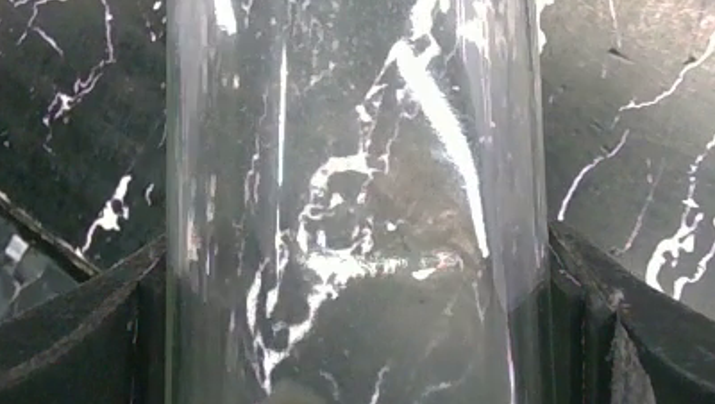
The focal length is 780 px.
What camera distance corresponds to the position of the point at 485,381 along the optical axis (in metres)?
0.116

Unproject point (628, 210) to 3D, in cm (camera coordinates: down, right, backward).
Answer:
(0.3, 10.6, -29.6)

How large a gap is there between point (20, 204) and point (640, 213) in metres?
0.267

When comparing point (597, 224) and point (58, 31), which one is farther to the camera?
point (58, 31)

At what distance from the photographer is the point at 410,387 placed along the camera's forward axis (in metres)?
0.115

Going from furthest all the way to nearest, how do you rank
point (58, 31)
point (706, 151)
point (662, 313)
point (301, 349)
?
point (58, 31) → point (706, 151) → point (301, 349) → point (662, 313)

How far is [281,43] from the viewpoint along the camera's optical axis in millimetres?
119

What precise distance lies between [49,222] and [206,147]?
26.0cm

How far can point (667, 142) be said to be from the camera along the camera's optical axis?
0.943 feet

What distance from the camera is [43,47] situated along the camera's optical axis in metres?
0.340

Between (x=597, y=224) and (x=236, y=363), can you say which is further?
(x=597, y=224)

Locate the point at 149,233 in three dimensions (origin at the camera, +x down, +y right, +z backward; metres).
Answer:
(0.013, -0.089, -0.346)

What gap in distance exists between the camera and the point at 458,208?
11.8cm

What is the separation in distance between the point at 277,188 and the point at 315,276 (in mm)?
14

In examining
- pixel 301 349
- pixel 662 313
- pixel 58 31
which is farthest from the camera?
pixel 58 31

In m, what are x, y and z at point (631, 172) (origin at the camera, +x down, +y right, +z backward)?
(-0.011, 0.106, -0.293)

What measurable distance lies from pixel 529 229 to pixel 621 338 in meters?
0.037

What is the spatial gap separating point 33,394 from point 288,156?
0.169 ft

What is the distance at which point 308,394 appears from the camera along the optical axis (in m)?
0.115

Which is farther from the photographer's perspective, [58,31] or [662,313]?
[58,31]

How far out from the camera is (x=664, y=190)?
29.1 cm

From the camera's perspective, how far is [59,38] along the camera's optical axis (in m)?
0.337
